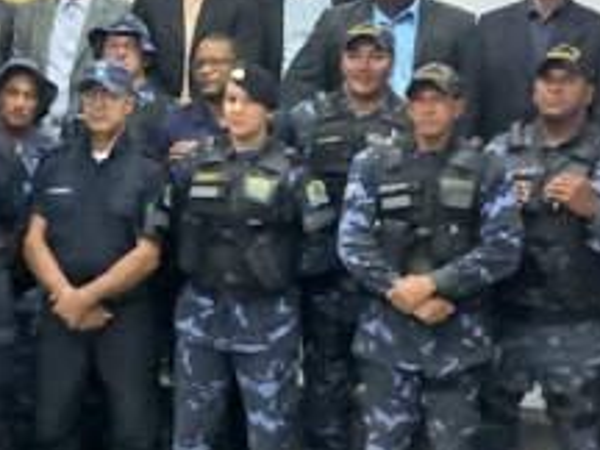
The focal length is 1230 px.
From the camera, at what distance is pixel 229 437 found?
4.06 metres

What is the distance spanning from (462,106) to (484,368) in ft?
2.44

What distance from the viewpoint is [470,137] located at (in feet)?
12.6

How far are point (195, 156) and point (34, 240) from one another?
0.56 metres

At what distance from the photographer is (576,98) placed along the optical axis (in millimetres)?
3473

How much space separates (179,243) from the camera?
3.64 metres

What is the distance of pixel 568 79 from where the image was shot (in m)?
3.46

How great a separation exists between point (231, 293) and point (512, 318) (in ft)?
2.65

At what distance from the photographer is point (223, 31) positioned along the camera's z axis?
4.35 metres

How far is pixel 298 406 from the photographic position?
149 inches

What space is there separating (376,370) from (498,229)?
1.78ft

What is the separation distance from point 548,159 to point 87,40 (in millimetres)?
1874

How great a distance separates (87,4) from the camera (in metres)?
4.65

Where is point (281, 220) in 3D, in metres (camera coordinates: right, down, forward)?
(-0.06, -0.01, 3.53)

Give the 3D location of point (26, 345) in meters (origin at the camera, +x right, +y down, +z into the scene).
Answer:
(-0.93, 0.41, 4.11)

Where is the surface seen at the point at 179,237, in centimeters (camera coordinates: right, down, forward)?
(-36, 4, 364)

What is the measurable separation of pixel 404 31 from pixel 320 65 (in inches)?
11.6

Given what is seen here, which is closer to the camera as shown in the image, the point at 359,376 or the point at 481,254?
the point at 481,254

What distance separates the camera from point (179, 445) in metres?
3.77
